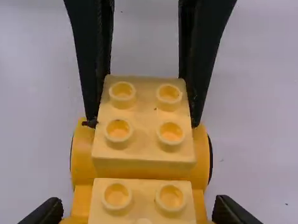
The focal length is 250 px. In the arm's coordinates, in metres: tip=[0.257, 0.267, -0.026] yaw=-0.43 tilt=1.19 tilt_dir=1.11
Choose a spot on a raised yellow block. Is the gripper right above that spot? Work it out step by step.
Raised yellow block: pixel (142, 117)
Going straight down, the gripper lands at: (141, 210)
Gap right in the picture ≈ -0.002 m
Gap up in the picture ≈ 0.019 m
Picture right, in the arm's axes = (cos(yaw), sin(yaw)) = (cos(-0.43), sin(-0.43)) = (0.909, -0.417)
Picture up, in the arm's axes = (-sin(yaw), cos(yaw)) = (0.417, 0.909)
Move = gap right * picture right + gap up * picture up = -0.002 * (0.909, -0.417) + 0.019 * (0.417, 0.909) = (0.006, 0.018) m
Goal = tip + move = (0.257, 0.267) + (0.006, 0.018) = (0.263, 0.285) m
Distance to move = sqrt(0.006^2 + 0.018^2) = 0.019 m
Lined up (within 0.02 m)? 0.019 < 0.02, so yes
